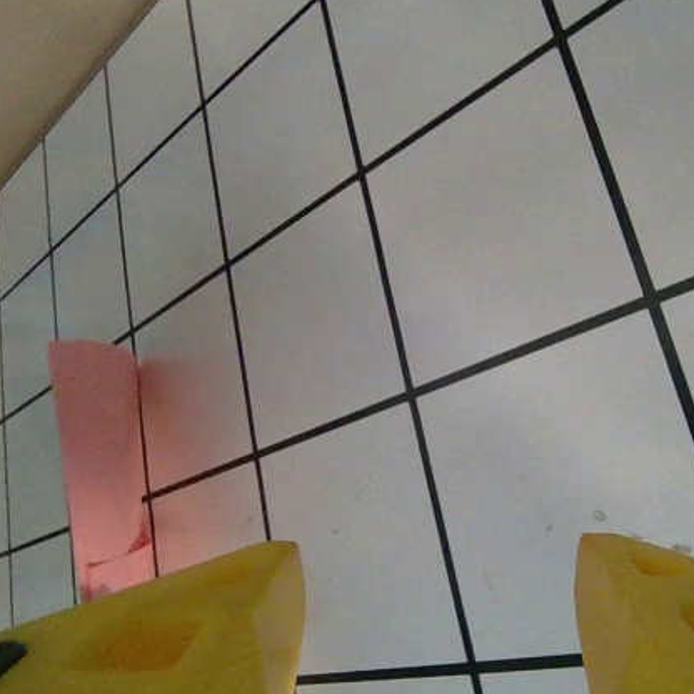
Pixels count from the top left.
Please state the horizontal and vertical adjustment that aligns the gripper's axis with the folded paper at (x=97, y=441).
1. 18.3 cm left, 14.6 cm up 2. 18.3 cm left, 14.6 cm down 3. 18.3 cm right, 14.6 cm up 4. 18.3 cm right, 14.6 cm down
2
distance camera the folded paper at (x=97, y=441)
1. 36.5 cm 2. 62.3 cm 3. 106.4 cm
1
